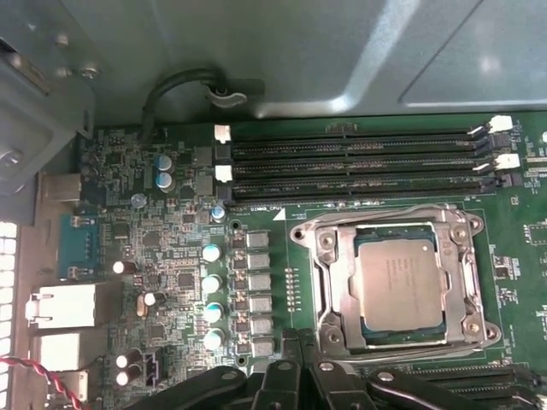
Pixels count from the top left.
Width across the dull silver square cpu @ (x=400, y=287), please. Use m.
Around 0.045 meters, I'd say.
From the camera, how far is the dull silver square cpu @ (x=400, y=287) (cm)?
Its depth is about 16.4 centimeters.
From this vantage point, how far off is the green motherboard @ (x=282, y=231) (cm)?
Its depth is about 17.5 centimeters.
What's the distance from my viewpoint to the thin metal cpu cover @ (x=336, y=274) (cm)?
Its depth is about 16.5 centimeters.
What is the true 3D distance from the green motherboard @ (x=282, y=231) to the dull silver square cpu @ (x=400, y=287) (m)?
About 0.064 meters.
